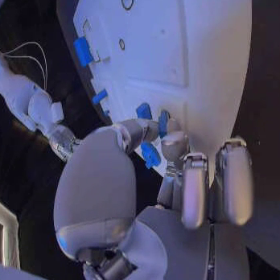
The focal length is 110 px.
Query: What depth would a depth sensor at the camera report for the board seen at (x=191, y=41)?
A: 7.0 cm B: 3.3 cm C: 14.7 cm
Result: A: 7.0 cm
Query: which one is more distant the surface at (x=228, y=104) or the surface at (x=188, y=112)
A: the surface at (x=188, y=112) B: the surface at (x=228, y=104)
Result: A: the surface at (x=188, y=112)
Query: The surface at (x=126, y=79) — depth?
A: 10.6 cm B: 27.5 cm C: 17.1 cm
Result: C: 17.1 cm
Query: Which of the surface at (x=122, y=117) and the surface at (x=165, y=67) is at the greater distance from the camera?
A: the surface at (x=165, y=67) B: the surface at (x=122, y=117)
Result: B: the surface at (x=122, y=117)
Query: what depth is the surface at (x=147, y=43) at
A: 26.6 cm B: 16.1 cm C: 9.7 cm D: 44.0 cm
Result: C: 9.7 cm
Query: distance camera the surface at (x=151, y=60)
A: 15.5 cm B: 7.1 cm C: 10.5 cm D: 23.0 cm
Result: C: 10.5 cm
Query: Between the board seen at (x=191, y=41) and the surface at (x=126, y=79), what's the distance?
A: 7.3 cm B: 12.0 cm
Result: B: 12.0 cm
